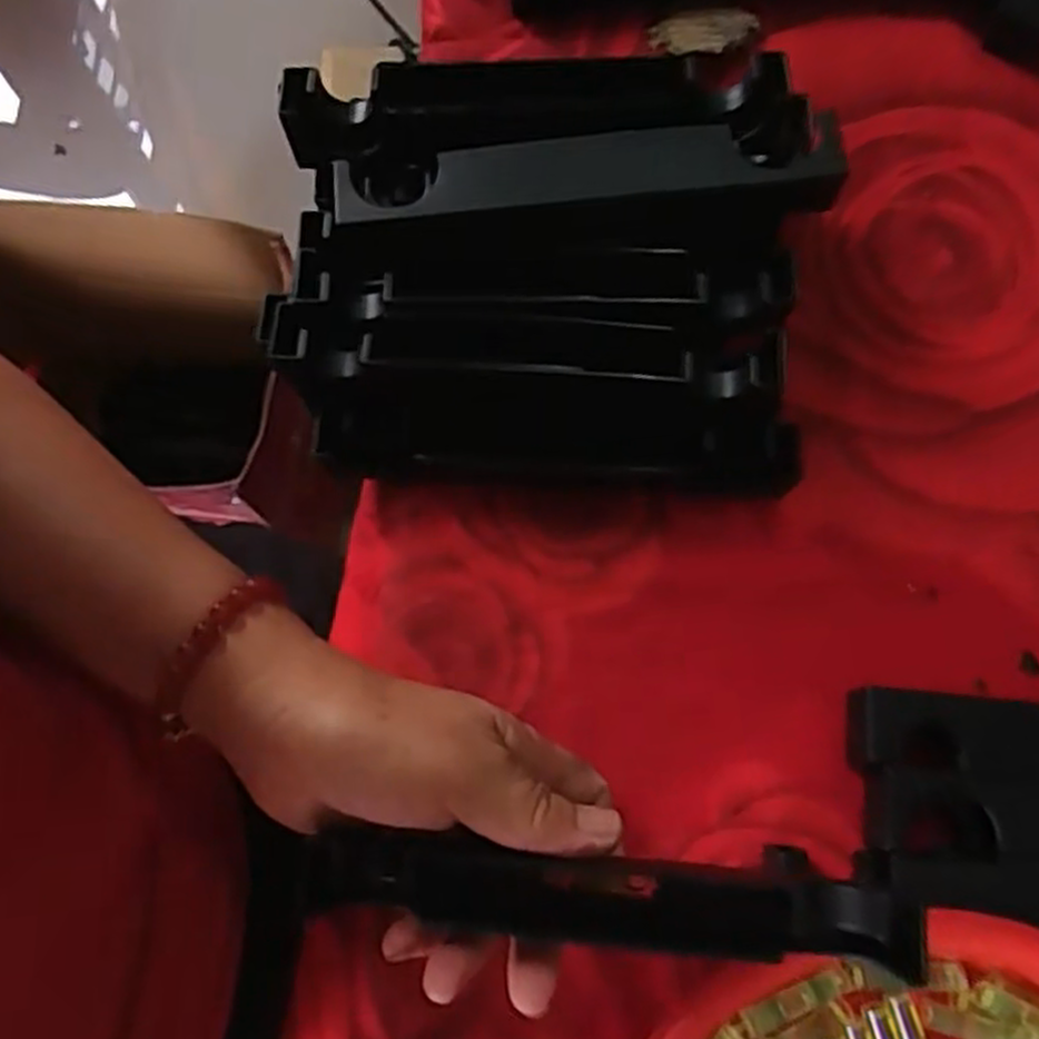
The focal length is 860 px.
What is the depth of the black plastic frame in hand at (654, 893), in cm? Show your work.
Endpoints: (308, 855), (923, 926)
Actual size ≈ 20.5 cm
Size in pixels = √((923 - 308)² + (926 - 855)²) = 619 px
Depth = focal length · actual size / size in pixels = 860 · 20.5 / 619 = 28.5 cm
